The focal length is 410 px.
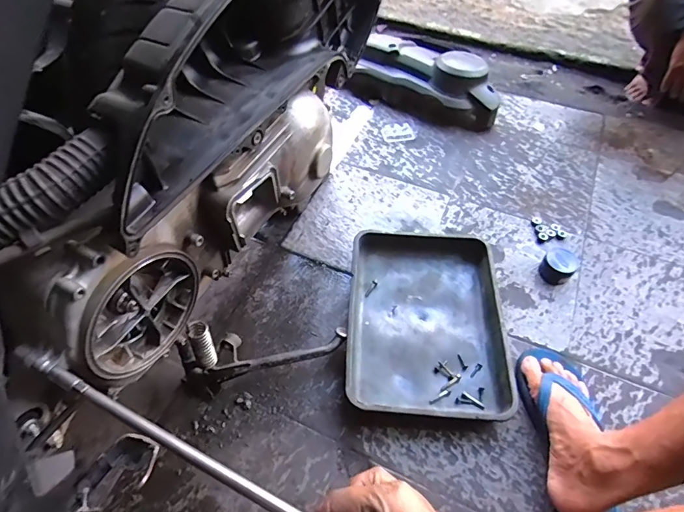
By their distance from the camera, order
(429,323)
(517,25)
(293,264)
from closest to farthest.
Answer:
(429,323) → (293,264) → (517,25)

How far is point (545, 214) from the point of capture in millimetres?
908

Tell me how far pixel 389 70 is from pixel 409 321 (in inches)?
28.41

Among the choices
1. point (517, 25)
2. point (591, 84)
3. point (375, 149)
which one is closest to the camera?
point (375, 149)

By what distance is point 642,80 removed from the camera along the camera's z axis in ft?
3.926

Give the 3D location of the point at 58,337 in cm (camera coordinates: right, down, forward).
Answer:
(-24.4, 7.0, 35.1)

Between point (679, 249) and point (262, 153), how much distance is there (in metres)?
0.875

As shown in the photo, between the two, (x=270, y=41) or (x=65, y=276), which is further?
(x=270, y=41)

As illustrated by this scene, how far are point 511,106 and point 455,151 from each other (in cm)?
25.6

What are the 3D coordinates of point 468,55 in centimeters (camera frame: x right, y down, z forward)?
(33.6, -53.1, 107.4)

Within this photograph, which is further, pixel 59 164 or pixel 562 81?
pixel 562 81

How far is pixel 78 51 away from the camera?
43.5 cm

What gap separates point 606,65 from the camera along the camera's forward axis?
4.258 feet

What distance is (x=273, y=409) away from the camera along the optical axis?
2.231 ft

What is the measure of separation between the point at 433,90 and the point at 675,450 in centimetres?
89.3

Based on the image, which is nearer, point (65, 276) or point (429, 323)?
point (65, 276)

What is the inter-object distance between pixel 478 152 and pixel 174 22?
85.5 centimetres

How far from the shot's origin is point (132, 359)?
424 mm

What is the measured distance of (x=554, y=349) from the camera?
72.6 cm

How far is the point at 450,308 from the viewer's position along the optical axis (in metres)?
0.773

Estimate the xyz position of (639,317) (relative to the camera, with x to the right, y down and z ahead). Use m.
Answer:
(0.553, 0.114, 0.755)

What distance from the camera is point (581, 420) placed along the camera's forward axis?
22.63 inches

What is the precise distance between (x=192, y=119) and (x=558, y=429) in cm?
63.4
